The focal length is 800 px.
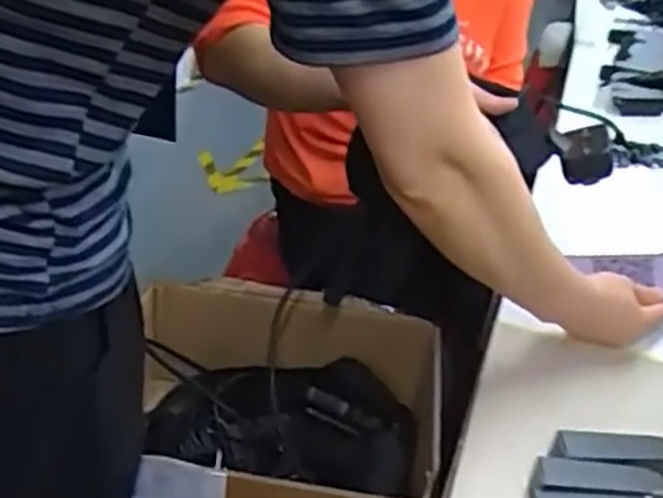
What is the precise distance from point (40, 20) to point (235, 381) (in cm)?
56.5

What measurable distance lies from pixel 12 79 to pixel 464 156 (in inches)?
10.09

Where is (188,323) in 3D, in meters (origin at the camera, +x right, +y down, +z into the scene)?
(-0.164, 0.087, 0.950)

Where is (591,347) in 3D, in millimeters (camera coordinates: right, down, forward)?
(236, 90, 711)

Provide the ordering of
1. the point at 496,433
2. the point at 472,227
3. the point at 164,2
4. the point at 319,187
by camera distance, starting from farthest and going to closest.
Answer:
1. the point at 319,187
2. the point at 496,433
3. the point at 472,227
4. the point at 164,2

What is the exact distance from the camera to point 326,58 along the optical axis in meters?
0.415

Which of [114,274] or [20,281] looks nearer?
[20,281]

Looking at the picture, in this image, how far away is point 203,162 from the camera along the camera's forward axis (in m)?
2.738

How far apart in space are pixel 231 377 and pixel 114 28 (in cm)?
55.0

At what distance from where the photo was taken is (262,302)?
2.992 ft

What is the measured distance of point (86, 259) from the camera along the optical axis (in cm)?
50.2

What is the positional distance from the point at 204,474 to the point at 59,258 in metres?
0.285

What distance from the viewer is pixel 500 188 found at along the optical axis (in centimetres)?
51.8

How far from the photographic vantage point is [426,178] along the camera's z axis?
507mm

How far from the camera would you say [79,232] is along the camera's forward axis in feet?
1.617

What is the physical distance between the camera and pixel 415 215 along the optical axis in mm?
544

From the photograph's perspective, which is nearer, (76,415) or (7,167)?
(7,167)

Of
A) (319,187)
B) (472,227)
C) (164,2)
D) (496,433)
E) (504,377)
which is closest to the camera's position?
(164,2)

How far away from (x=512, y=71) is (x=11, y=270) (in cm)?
79.1

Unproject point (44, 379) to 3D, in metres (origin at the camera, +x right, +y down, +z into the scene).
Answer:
(-0.163, 0.075, 0.473)

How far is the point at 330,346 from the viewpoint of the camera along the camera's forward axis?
0.926 m

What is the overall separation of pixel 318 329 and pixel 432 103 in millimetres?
492

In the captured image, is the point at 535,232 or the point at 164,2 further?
the point at 535,232
